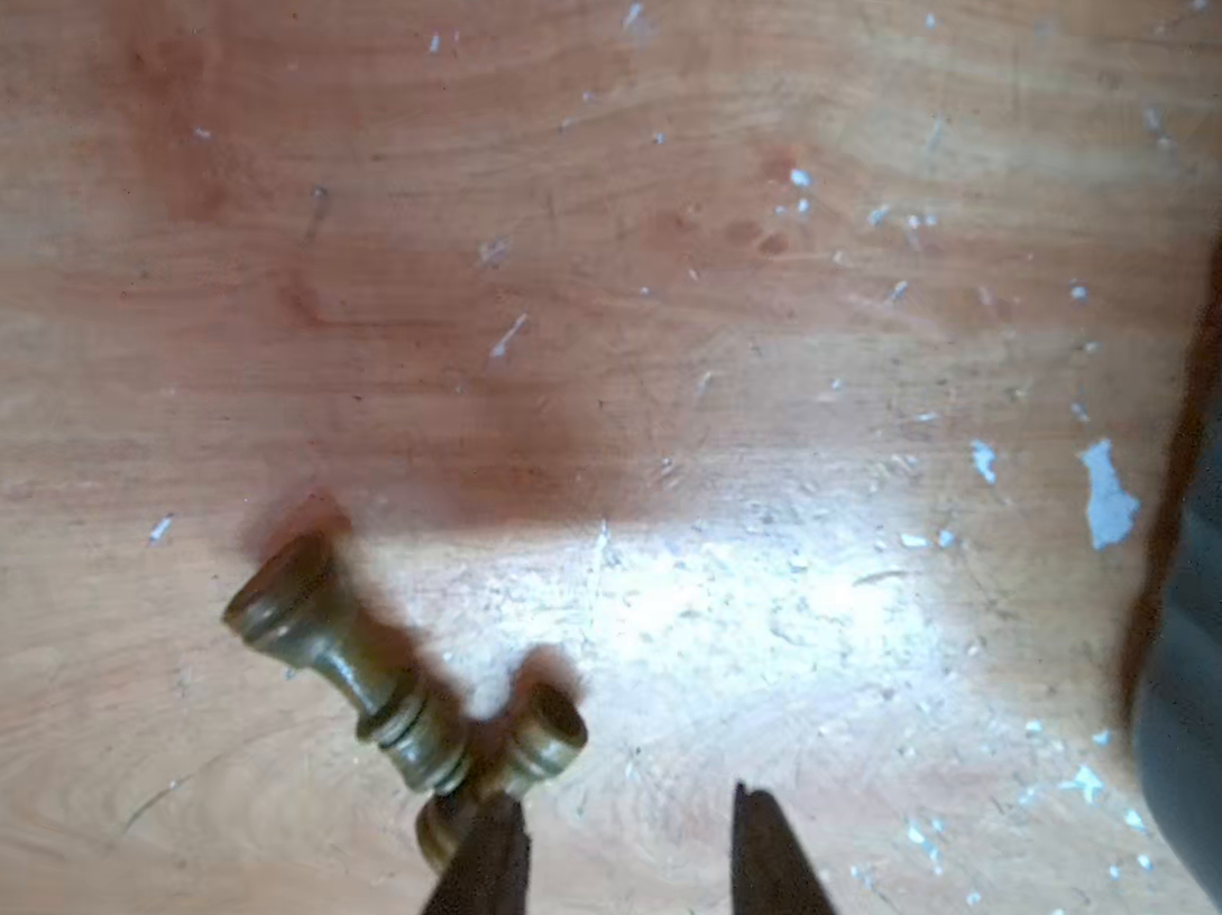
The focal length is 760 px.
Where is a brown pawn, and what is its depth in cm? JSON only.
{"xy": [300, 620], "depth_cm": 11.8}
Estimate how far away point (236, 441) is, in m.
0.125
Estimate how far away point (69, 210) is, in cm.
11.4
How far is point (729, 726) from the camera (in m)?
0.144
